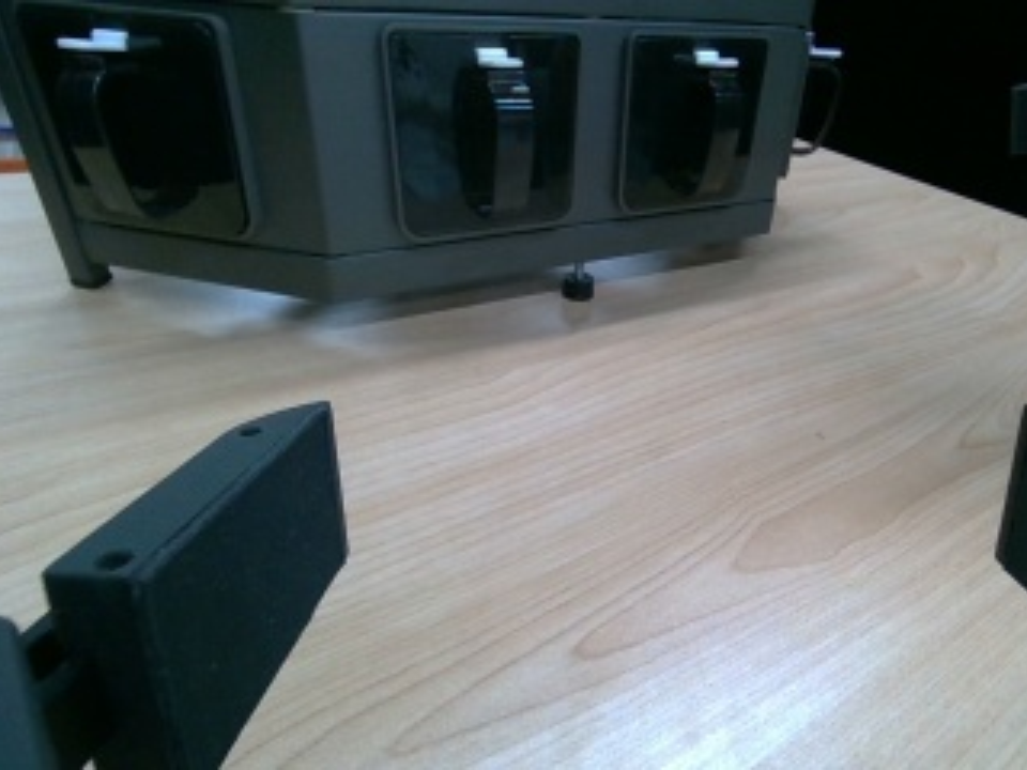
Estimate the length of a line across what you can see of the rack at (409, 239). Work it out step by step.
Real size ≈ 37.9 cm
Opposite edges: (24, 152), (787, 152)
Size in pixels = 787 - 24 = 763 px
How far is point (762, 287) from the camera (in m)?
0.417
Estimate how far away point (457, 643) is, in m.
0.190
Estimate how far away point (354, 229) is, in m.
0.297
